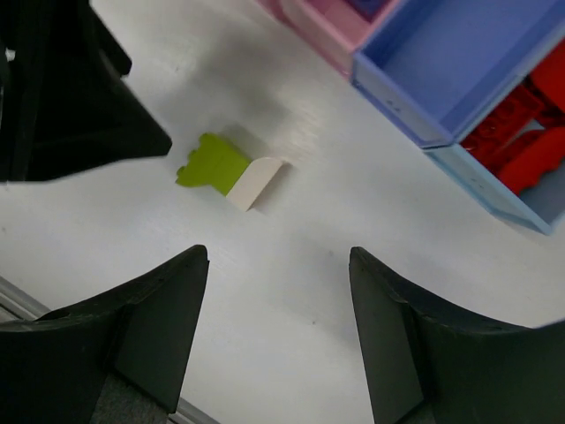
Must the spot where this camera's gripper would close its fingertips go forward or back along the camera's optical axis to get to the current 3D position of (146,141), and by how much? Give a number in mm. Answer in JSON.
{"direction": "forward", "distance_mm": 39}

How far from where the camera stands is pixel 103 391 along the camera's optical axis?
69mm

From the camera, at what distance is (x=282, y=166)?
0.28 metres

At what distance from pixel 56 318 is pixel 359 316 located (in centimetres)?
9.3

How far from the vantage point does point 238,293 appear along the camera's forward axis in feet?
0.99

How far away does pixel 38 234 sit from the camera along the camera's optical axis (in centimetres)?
32.2

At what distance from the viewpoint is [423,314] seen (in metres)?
0.07

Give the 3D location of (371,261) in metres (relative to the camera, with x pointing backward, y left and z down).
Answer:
(-0.121, -0.028, 0.018)

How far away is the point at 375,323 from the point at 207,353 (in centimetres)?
25.3

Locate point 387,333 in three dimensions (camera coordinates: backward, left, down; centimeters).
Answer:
(-9.0, -2.5, 3.2)

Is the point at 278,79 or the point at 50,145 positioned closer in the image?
the point at 50,145

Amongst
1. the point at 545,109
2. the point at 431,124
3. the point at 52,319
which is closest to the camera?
the point at 52,319

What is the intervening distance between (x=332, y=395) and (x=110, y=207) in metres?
0.26

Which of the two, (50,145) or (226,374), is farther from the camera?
(226,374)

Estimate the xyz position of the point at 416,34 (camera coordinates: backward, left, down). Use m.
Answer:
(-0.251, -0.092, -0.128)

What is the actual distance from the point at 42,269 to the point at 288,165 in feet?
0.84

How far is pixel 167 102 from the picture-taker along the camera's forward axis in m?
0.29

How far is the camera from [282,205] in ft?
0.93

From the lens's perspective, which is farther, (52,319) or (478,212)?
(478,212)

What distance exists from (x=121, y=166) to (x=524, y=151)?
0.31 metres

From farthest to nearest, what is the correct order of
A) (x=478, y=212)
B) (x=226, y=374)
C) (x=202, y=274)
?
(x=226, y=374), (x=478, y=212), (x=202, y=274)

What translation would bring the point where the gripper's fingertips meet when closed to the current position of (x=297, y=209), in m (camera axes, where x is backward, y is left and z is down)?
(-0.134, -0.011, -0.019)

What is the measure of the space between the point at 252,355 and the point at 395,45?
0.915 feet

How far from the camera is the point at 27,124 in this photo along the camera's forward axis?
127mm

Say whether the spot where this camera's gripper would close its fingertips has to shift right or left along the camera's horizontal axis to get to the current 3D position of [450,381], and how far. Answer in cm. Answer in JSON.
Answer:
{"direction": "right", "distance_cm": 3.2}

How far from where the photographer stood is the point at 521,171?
0.736 feet

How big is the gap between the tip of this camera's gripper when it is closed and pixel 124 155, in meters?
0.10
